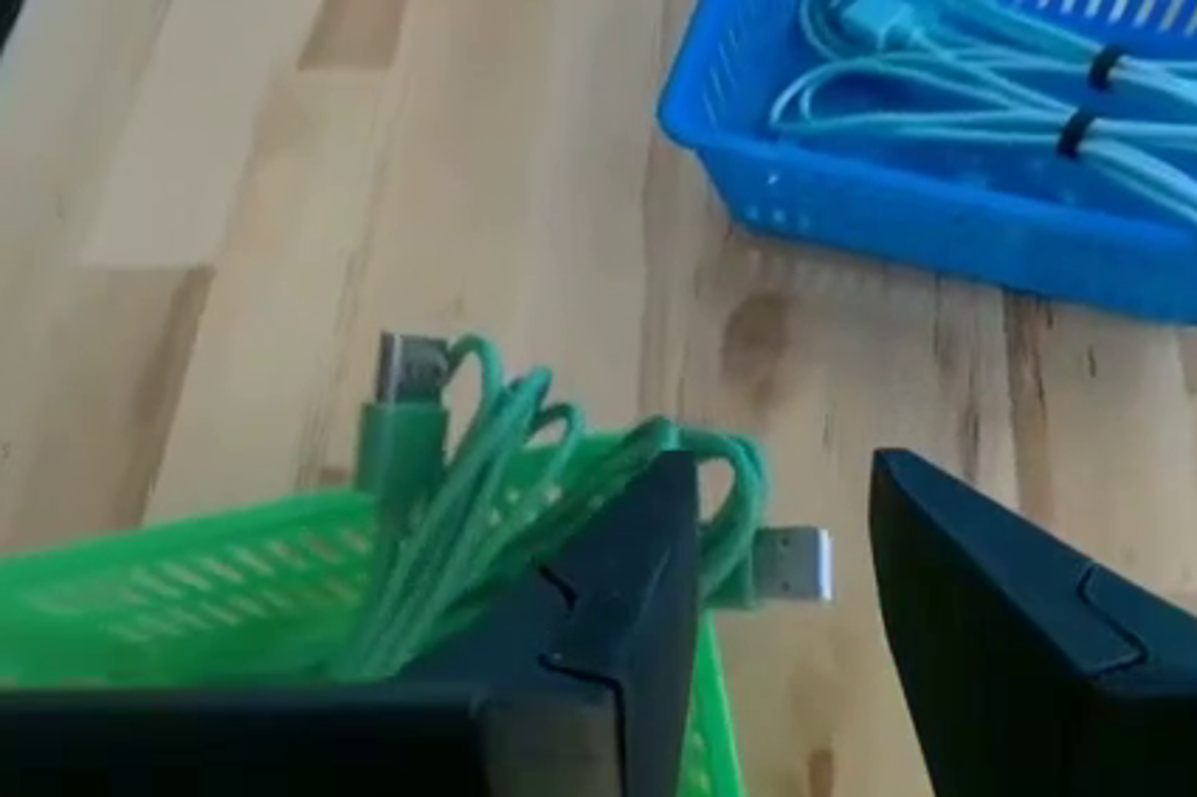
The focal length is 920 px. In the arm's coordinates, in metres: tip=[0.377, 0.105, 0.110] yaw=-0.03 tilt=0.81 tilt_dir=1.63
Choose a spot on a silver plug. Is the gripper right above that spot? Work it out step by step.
Silver plug: pixel (792, 559)
Spot straight below the gripper: (802, 561)
Offset right in the picture ~ -0.001 m
Offset up in the picture ~ 0.000 m
Picture right, in the arm's axes = (cos(yaw), sin(yaw)) = (cos(-0.03), sin(-0.03)) = (1.000, -0.030)
Picture up, in the arm's axes = (-sin(yaw), cos(yaw)) = (0.030, 1.000)
Move = offset right * picture right + offset up * picture up = -0.001 * (1.000, -0.030) + 0.000 * (0.030, 1.000) = (-0.001, 0.000) m
New position = tip + move = (0.377, 0.105) + (-0.001, 0.000) = (0.376, 0.105) m
Length of the move = sqrt((-0.001)**2 + 0.000**2) = 0.001 m
Lined up (within 0.02 m)? 0.001 < 0.02, so yes
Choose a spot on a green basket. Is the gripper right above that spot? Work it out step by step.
Green basket: pixel (74, 640)
Spot straight below the gripper: (802, 561)
Offset right in the picture ~ -0.158 m
Offset up in the picture ~ -0.007 m
Picture right, in the arm's axes = (cos(yaw), sin(yaw)) = (cos(-0.03), sin(-0.03)) = (1.000, -0.030)
Picture up, in the arm's axes = (-sin(yaw), cos(yaw)) = (0.030, 1.000)
Move = offset right * picture right + offset up * picture up = -0.158 * (1.000, -0.030) + (-0.007) * (0.030, 1.000) = (-0.158, -0.002) m
New position = tip + move = (0.377, 0.105) + (-0.158, -0.002) = (0.219, 0.103) m
Length of the move = sqrt((-0.158)**2 + (-0.002)**2) = 0.158 m
Lined up (within 0.02 m)? 0.158 >= 0.02, so no
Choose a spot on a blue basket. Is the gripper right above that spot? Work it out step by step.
Blue basket: pixel (1032, 43)
Spot straight below the gripper: (802, 561)
Offset right in the picture ~ 0.067 m
Offset up in the picture ~ 0.141 m
Picture right, in the arm's axes = (cos(yaw), sin(yaw)) = (cos(-0.03), sin(-0.03)) = (1.000, -0.030)
Picture up, in the arm's axes = (-sin(yaw), cos(yaw)) = (0.030, 1.000)
Move = offset right * picture right + offset up * picture up = 0.067 * (1.000, -0.030) + 0.141 * (0.030, 1.000) = (0.071, 0.139) m
New position = tip + move = (0.377, 0.105) + (0.071, 0.139) = (0.448, 0.244) m
Length of the move = sqrt(0.071**2 + 0.139**2) = 0.156 m
Lined up (within 0.02 m)? 0.156 >= 0.02, so no
